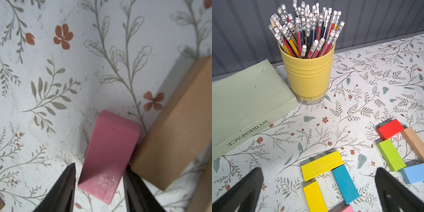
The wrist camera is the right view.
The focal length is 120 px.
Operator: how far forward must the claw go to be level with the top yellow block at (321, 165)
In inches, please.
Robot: 4.4 inches.
